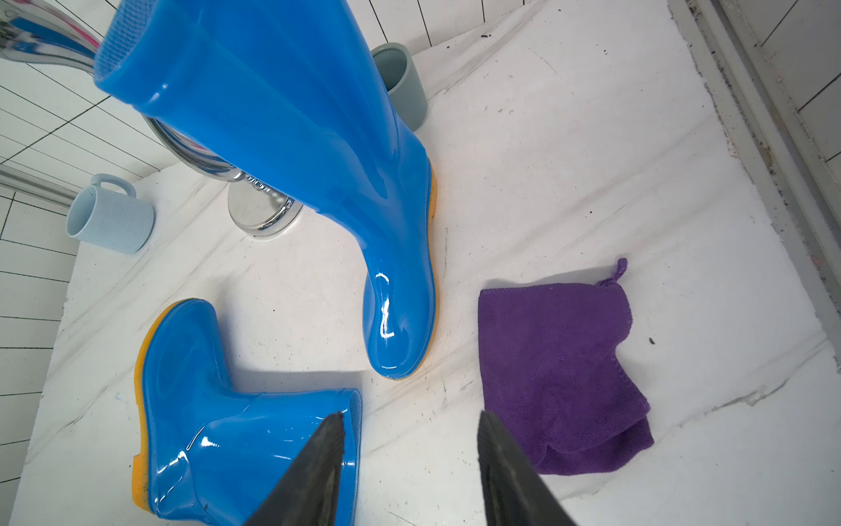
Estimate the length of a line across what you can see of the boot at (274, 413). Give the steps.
Real size ≈ 25.0 cm
Edges: (139, 410), (361, 416)
Size in pixels = √((361 - 139)² + (416 - 410)²) = 222 px
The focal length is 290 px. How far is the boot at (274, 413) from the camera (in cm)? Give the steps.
Distance = focal length × real size / size in pixels = 290 × 25.0 / 222 = 32.7 cm
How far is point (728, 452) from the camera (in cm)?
22.0
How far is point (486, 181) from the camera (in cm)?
34.6
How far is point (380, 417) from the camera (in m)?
0.320
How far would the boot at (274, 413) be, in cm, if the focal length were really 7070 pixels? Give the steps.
Distance = focal length × real size / size in pixels = 7070 × 25.0 / 222 = 796.2 cm
